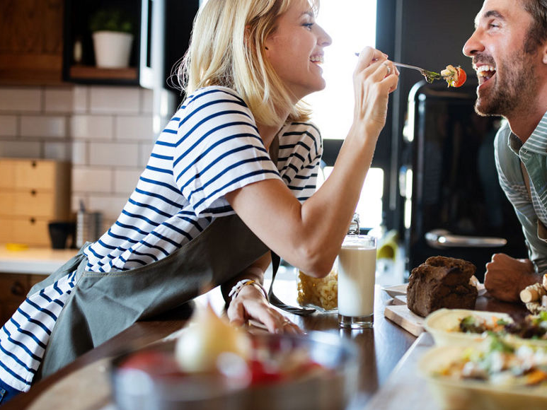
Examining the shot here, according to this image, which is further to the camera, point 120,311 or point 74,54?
point 74,54

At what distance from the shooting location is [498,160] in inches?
73.0

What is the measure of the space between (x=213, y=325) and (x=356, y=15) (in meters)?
3.02

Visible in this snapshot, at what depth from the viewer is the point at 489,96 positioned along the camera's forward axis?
1.79m

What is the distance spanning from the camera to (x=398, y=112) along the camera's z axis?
327cm

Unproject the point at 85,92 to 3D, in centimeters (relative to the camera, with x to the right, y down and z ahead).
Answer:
(-85, -51, 318)

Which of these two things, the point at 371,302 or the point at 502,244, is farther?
the point at 502,244

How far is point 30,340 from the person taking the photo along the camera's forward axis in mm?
1424

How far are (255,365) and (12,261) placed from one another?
2.38 meters

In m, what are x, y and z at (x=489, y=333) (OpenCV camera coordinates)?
(0.30, 0.18, 0.94)

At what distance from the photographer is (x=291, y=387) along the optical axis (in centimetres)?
55

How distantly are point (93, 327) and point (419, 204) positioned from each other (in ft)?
5.55

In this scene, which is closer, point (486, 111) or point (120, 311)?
point (120, 311)

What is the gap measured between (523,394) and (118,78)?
8.57 feet

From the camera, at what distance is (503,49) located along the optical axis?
1776 millimetres

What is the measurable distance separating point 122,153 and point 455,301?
220cm

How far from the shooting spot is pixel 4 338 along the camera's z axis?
1.45 m

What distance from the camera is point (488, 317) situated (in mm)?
1093

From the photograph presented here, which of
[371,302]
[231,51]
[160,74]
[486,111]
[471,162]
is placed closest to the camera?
[371,302]

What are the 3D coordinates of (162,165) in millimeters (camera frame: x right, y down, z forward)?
(-215, -78, 1356)

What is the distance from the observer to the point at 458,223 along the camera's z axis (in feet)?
8.91

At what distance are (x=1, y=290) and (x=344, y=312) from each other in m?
1.95

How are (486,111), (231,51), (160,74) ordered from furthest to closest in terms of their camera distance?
(160,74) > (486,111) > (231,51)
